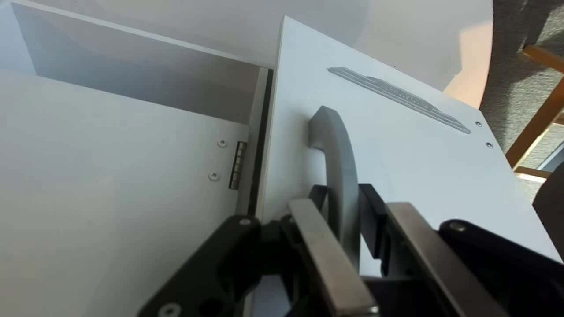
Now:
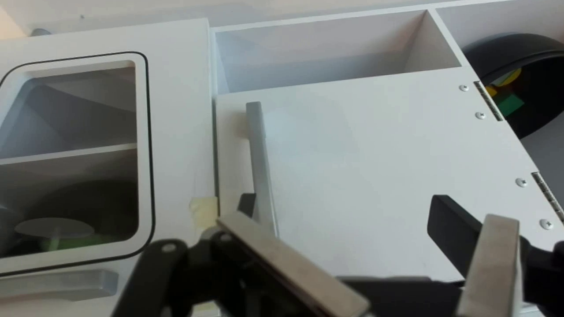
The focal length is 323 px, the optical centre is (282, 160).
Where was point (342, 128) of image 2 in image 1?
[42, 134]
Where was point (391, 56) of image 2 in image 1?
[224, 106]
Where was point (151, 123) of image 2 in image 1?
out of view
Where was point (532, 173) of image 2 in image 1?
hidden
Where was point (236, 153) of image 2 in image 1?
out of view
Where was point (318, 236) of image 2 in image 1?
out of view
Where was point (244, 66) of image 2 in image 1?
[52, 56]
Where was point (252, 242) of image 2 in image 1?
on the gripper
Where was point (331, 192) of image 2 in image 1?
out of view
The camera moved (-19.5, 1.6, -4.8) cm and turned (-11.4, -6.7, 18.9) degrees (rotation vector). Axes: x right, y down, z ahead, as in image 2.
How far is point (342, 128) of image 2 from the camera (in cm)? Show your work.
Same point in image 1: (42, 134)
Lens distortion: small
Without the rotation = (42, 134) rotated by (11.4, 6.7, -18.9) degrees = (87, 143)
Disparity in x = 87 − 342 = -255 px
Pixels from centre = 87 − 282 = -195 px
Depth = (focal length × move right − pixels from centre × move ahead) ÷ disparity = (323 × (-19.5) − (-195) × (-4.8)) ÷ (-255) = (-6298.5 − 936) ÷ (-255) = -7234.5 ÷ (-255) = 28.4 cm
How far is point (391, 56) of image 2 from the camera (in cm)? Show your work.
Same point in image 1: (224, 106)
Lens distortion: small
Without the rotation = (224, 106) rotated by (11.4, 6.7, -18.9) degrees = (234, 56)
Disparity in x = 234 − 391 = -157 px
Pixels from centre = 234 − 282 = -48 px
Depth = (focal length × move right − pixels from centre × move ahead) ÷ disparity = (323 × (-19.5) − (-48) × (-4.8)) ÷ (-157) = (-6298.5 − 230.4) ÷ (-157) = -6528.9 ÷ (-157) = 41.6 cm
